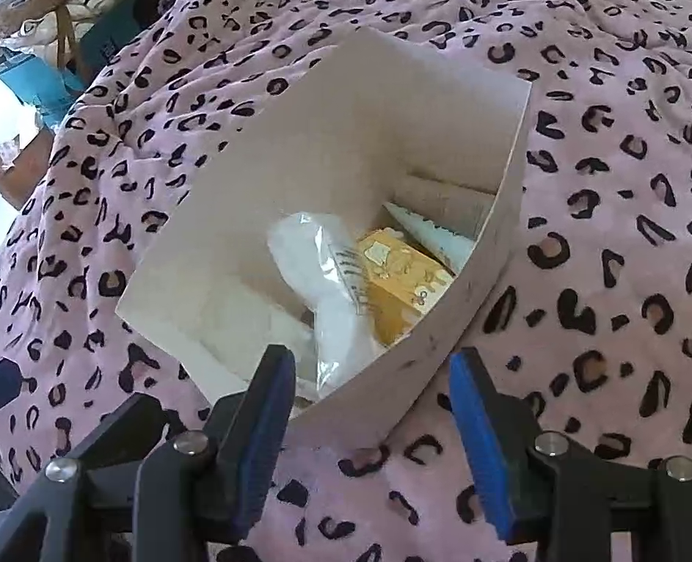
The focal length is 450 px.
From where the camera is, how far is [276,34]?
1.981 feet

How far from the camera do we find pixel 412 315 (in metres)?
0.260

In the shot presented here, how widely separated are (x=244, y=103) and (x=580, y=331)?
443mm

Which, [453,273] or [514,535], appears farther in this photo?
[453,273]

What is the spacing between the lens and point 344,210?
30.7 cm

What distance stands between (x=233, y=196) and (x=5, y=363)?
0.144 metres

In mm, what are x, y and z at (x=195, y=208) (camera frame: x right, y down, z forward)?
(-76, -35, 217)

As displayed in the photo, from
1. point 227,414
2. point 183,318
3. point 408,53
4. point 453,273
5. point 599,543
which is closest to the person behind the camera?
point 599,543

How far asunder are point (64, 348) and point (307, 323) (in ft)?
1.110

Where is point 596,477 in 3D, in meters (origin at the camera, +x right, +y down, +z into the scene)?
(0.045, 0.038, 0.069)

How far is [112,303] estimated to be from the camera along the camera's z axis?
1.394 ft

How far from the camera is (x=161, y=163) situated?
489mm

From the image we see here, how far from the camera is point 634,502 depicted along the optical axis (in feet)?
0.206

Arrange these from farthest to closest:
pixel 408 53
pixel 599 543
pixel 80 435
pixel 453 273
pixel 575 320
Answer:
pixel 80 435 > pixel 575 320 > pixel 453 273 > pixel 408 53 > pixel 599 543

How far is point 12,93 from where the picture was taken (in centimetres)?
100.0

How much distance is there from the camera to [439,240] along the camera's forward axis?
28.2 cm

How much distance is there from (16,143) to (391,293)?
127.3 centimetres

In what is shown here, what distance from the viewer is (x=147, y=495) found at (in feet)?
0.220

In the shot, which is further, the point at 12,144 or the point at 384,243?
the point at 12,144

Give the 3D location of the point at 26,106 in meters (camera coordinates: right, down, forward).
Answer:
(-0.988, -0.496, 1.046)

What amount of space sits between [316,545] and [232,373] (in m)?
0.163

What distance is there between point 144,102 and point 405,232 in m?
0.480

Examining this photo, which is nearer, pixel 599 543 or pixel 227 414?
pixel 599 543
